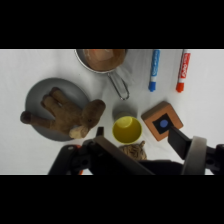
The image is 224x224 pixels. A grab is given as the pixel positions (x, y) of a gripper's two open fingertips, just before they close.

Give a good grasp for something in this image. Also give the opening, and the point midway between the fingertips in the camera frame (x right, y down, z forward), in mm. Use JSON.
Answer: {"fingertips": [[111, 130], [141, 122]], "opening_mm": 90, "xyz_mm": [39, 38, 349]}

